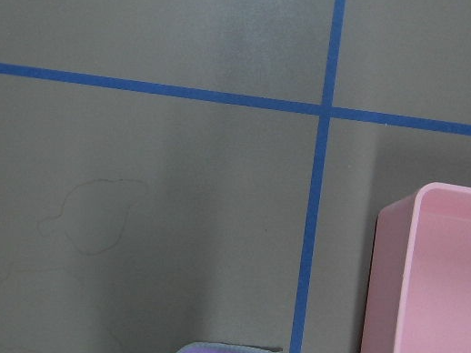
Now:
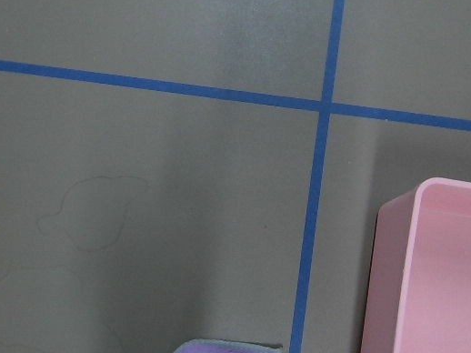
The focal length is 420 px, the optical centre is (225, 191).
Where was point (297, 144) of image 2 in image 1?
[298, 147]
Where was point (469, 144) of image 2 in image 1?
[468, 148]
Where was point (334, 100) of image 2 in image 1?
[334, 104]
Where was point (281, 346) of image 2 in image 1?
[281, 349]
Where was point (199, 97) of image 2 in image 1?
[200, 101]
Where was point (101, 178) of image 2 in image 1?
[102, 181]
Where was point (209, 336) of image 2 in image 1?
[209, 339]
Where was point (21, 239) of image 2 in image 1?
[22, 242]
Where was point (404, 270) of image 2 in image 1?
[404, 274]
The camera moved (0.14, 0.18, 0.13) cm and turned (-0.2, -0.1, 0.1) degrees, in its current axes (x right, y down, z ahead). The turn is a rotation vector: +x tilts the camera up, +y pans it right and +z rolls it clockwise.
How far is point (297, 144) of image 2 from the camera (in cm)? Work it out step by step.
Match in image 1: (298, 147)
Lens distortion: small
Corrected for the turn = (298, 147) rotated by (0.2, 0.1, -0.1) degrees = (299, 145)
Parallax in x = 299 − 297 = 2 px, too small to triangulate
Depth ≈ 39.0 cm
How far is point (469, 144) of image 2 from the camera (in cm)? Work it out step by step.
Match in image 1: (468, 148)
Lens distortion: small
Corrected for the turn = (468, 148) rotated by (0.2, 0.1, -0.1) degrees = (469, 146)
Parallax in y = 146 − 144 = 2 px, too small to triangulate
Depth ≈ 38.5 cm
